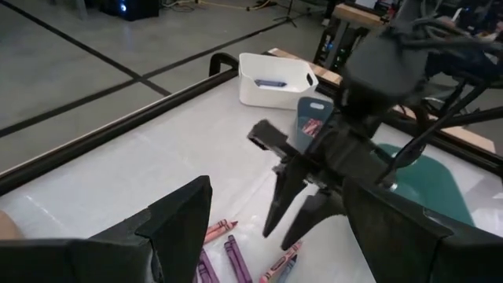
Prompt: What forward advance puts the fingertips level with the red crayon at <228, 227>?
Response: around 0.225 metres

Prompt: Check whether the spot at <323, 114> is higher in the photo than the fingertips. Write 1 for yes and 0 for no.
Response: 1

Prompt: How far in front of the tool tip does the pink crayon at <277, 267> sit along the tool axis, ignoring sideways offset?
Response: around 0.179 metres

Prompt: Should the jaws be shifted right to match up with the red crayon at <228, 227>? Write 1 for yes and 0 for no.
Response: 0

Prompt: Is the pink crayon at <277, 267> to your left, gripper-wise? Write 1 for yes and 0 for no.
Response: 0

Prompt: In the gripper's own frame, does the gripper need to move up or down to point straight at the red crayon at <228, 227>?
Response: down

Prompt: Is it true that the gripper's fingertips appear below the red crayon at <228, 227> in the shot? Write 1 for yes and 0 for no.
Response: 0

